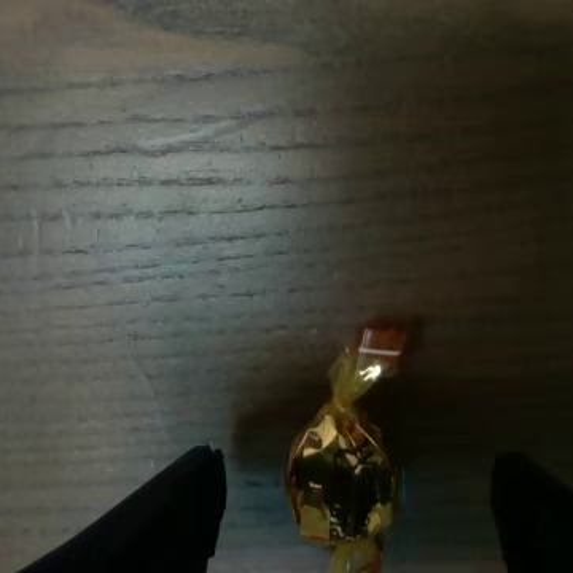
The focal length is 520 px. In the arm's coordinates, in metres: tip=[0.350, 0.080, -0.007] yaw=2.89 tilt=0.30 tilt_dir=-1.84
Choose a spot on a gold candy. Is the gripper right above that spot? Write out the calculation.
Gold candy: pixel (339, 468)
Going straight down, the gripper lands at: (366, 440)
Offset right in the picture ≈ -0.005 m
Offset up in the picture ≈ 0.005 m (as if seen from straight overhead; perspective puts the point's pixel below the landing spot)
Picture right, in the arm's axes = (cos(yaw), sin(yaw)) = (cos(2.89), sin(2.89)) = (-0.969, 0.249)
Picture up, in the arm's axes = (-sin(yaw), cos(yaw)) = (-0.249, -0.969)
Move = offset right × picture right + offset up × picture up = -0.005 × (-0.969, 0.249) + 0.005 × (-0.249, -0.969) = (0.004, -0.006) m
Goal = tip + move = (0.350, 0.080) + (0.004, -0.006) = (0.354, 0.074) m
Distance to move = √(0.004² + (-0.006)²) = 0.007 m
Lined up (within 0.02 m)? 0.007 < 0.02, so yes
